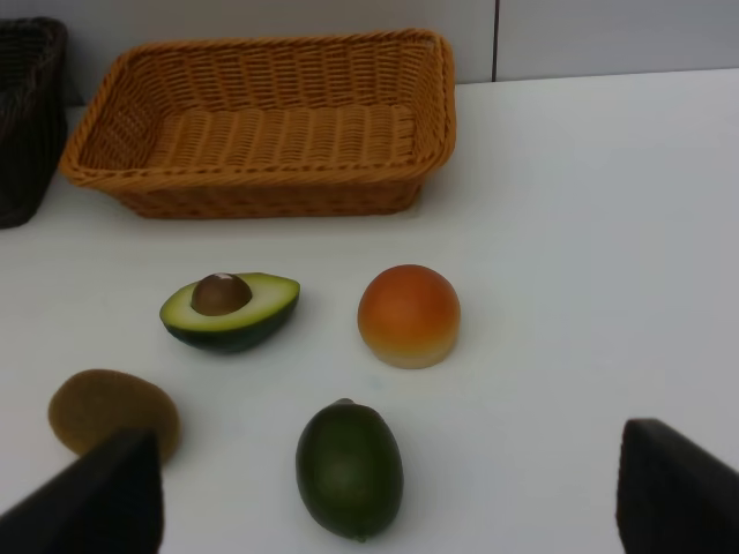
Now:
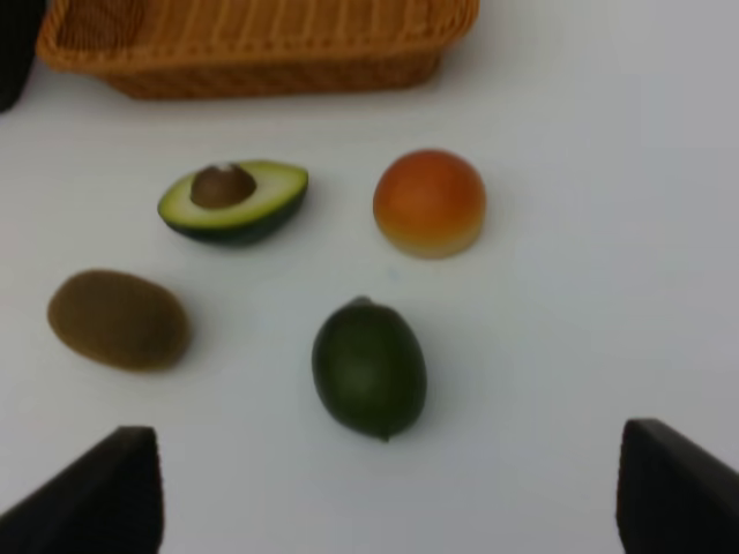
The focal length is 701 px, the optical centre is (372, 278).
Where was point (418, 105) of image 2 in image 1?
[402, 228]
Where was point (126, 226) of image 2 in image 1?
[127, 331]
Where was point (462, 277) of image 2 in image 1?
[439, 384]
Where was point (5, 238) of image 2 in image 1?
[12, 340]
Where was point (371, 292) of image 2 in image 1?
[353, 397]
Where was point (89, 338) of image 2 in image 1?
[87, 434]
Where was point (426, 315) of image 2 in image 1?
[405, 419]
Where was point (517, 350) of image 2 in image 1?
[490, 454]
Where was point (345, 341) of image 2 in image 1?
[328, 439]
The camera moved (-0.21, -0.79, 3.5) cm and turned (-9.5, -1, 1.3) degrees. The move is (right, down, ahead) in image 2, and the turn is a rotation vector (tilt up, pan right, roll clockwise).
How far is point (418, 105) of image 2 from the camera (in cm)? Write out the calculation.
Same point in image 1: (402, 228)
Lens distortion: small
Without the rotation = (402, 228) rotated by (9.5, 1, -1.3) degrees = (413, 108)
Shift in x = 413 - 418 = -5 px, too small to triangulate
Depth by eye ≈ 49.4 cm
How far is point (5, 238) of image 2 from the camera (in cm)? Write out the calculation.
Same point in image 1: (12, 340)
Lens distortion: small
Without the rotation = (12, 340) rotated by (9.5, 1, -1.3) degrees = (28, 231)
Shift in x = 28 - 5 = 23 px
Pixels from centre = 28 - 372 = -344 px
Depth = (focal length × move right - pixels from centre × move ahead) / shift = (701 × (-0.21) - (-344) × 3.5) / 23 = (-147.21 - (-1204)) / 23 = 1056.79 / 23 = 45.9 cm
